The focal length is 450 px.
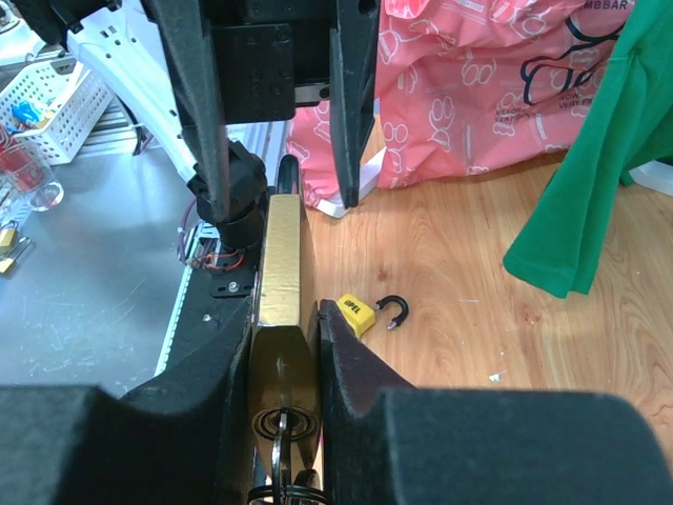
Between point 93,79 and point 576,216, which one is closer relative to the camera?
point 576,216

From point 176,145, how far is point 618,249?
20.46 inches

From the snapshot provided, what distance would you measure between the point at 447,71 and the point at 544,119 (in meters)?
0.161

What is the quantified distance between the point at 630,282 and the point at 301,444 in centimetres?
52.2

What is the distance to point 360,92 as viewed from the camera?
18.4cm

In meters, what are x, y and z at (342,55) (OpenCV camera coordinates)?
(0.002, -0.079, 0.181)

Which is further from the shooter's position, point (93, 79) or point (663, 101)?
point (93, 79)

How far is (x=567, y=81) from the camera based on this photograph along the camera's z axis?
21.46 inches

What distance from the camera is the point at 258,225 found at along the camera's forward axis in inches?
23.58

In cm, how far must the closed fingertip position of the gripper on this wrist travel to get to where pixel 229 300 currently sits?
44.2

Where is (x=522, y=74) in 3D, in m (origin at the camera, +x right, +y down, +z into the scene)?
(0.217, -0.209, 0.538)

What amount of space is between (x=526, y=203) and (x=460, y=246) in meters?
0.111

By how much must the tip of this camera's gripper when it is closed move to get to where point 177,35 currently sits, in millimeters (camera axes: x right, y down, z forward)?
(-49, -104, 25)

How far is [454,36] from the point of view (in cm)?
44.6

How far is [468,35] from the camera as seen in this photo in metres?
0.451

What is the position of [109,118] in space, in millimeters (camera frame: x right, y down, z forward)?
(-476, -281, 919)

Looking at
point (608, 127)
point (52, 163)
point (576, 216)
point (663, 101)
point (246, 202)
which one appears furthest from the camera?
point (52, 163)

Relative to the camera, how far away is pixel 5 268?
2.185 ft

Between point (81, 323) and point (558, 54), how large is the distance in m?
0.663

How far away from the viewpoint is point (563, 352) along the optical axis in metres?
0.469

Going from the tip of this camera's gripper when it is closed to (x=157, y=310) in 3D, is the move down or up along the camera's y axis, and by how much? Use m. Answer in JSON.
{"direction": "down", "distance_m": 0.058}

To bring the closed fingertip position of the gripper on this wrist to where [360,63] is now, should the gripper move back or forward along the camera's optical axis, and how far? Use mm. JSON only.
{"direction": "forward", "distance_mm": 35}

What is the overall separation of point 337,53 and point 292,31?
3.8 centimetres

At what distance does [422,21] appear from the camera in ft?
1.385

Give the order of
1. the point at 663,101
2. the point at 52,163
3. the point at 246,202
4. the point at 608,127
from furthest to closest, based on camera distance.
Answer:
the point at 52,163, the point at 246,202, the point at 663,101, the point at 608,127

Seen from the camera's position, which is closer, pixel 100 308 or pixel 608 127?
pixel 608 127

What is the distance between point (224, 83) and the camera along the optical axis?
8.53 inches
